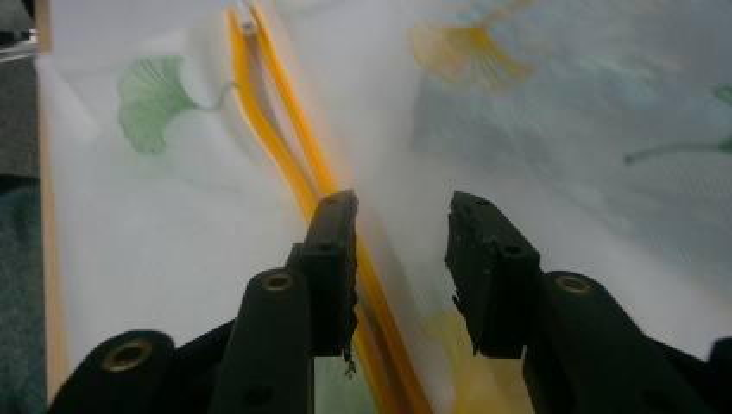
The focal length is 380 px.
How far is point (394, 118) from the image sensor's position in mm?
158

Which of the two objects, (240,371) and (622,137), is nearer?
(240,371)

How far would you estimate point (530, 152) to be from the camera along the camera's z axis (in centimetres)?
13.8

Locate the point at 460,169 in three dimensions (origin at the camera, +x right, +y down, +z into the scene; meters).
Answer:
(0.034, -0.013, 0.136)

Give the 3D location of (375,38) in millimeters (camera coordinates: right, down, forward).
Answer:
(5, -79, 177)

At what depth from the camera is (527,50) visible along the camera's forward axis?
16.8cm

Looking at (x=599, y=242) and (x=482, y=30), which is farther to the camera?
(x=482, y=30)

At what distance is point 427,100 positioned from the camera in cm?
15.9

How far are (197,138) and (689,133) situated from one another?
0.20 meters

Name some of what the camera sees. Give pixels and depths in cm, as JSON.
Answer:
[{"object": "orange zipper", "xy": [302, 185], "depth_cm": 14.6}]

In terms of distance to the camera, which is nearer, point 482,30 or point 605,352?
point 605,352

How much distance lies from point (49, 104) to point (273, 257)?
4.99 inches

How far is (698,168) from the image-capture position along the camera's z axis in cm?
14.3

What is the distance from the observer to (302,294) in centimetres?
6.7

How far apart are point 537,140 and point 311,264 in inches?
4.22

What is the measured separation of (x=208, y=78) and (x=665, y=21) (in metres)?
0.21

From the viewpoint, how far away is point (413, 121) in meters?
0.15

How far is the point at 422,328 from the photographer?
120mm
